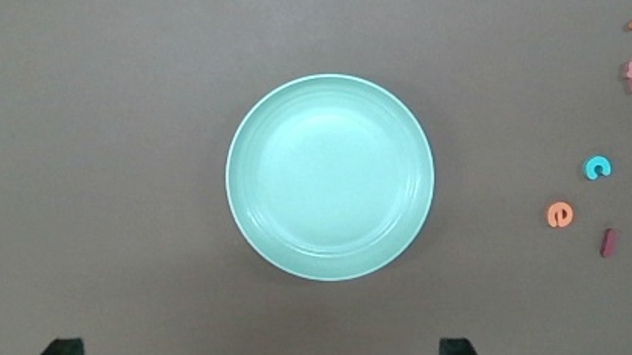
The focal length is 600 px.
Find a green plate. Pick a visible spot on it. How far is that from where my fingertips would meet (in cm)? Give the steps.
Where the fingertips would meet: at (263, 351), depth ≈ 16.4 cm
Green plate: at (329, 173), depth ≈ 58.7 cm
Forward = object depth − fingertip depth = 58.7 − 16.4 = 42.3 cm
Right of the fingertips ≈ 3.8 cm
Down from the fingertips ≈ -1.5 cm
Distance = √(forward² + right² + down²) = √(42.3² + 3.8² + (-1.5)²) = 42.5 cm
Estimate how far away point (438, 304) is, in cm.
59.9
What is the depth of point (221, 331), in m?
0.60
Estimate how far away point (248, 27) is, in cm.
58.7
